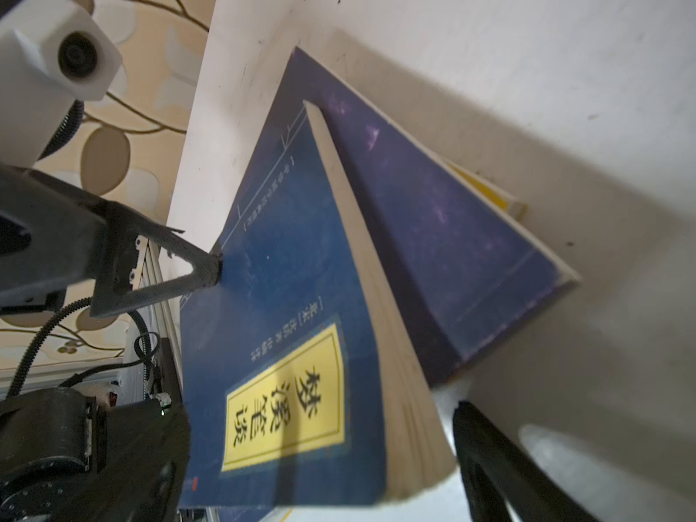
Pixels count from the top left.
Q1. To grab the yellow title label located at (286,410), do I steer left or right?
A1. left

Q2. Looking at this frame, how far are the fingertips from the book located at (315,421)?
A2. 0.012 metres

